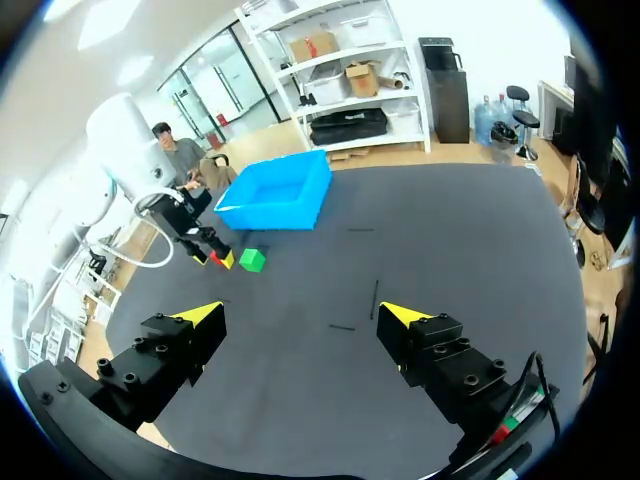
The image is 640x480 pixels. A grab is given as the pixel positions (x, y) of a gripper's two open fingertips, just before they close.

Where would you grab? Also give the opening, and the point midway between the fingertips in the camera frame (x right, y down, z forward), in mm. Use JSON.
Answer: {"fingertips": [[248, 279], [260, 248]], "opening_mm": 68, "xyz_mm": [-99, 56, 378]}

